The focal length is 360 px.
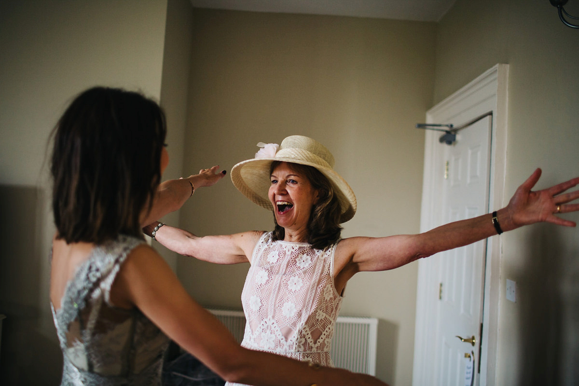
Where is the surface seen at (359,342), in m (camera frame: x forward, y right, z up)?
(2.74, 0.52, -1.12)

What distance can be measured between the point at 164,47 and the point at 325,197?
1.60 meters

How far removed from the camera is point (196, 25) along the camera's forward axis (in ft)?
9.68

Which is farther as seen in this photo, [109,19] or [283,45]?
[283,45]

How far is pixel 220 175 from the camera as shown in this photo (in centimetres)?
159

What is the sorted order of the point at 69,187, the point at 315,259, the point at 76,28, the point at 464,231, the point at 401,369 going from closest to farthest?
the point at 69,187 → the point at 464,231 → the point at 315,259 → the point at 76,28 → the point at 401,369

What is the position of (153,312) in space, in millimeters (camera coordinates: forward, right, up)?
(662, -247, -218)

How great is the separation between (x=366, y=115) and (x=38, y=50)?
231cm

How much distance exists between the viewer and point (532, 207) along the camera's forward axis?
98cm

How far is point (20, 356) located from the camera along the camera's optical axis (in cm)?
226

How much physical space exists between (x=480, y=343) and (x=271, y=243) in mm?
1325

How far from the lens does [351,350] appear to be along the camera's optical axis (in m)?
2.73

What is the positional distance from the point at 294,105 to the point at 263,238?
169cm

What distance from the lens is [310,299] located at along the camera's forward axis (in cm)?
128

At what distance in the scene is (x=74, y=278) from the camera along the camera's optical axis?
2.29 ft

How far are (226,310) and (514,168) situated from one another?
2.12 meters

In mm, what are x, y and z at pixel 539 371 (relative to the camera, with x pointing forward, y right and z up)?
(1430, 979, -699)

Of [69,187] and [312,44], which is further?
[312,44]

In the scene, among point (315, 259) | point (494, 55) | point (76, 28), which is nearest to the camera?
point (315, 259)

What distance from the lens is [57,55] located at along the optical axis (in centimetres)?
233

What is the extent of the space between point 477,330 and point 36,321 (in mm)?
2604

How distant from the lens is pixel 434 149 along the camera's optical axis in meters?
2.76

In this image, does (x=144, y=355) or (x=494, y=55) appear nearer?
(x=144, y=355)
